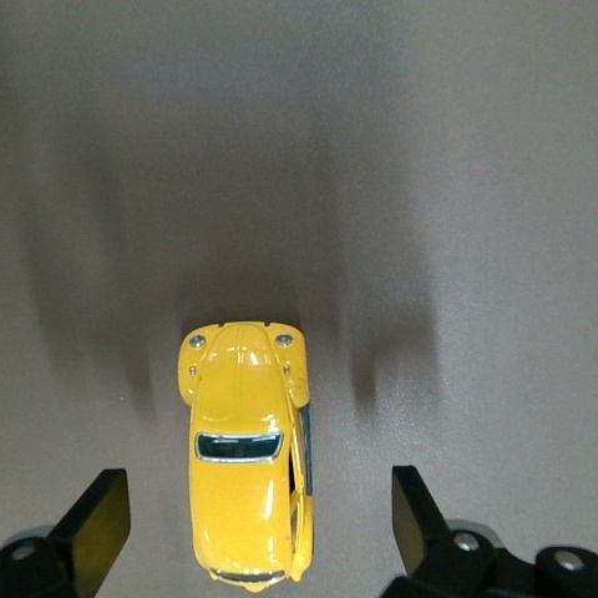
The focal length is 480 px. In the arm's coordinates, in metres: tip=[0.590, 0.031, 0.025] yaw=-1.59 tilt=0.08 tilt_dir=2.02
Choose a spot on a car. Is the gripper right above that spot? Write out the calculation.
Car: at (248, 454)
Where the gripper would land: (261, 476)
Error right in the image ≈ -0.003 m
Error up in the image ≈ 0.013 m
Image right, in the arm's axes = (cos(yaw), sin(yaw)) = (cos(-1.59), sin(-1.59)) = (-0.019, -1.000)
Image up, in the arm's axes = (-sin(yaw), cos(yaw)) = (1.000, -0.019)
Move = error right × image right + error up × image up = -0.003 × (-0.019, -1.000) + 0.013 × (1.000, -0.019) = (0.013, 0.003) m
Target = tip + move = (0.590, 0.031) + (0.013, 0.003) = (0.603, 0.034) m
Length of the move = √(0.013² + 0.003²) = 0.013 m
Lined up (within 0.02 m)? 0.013 < 0.02, so yes
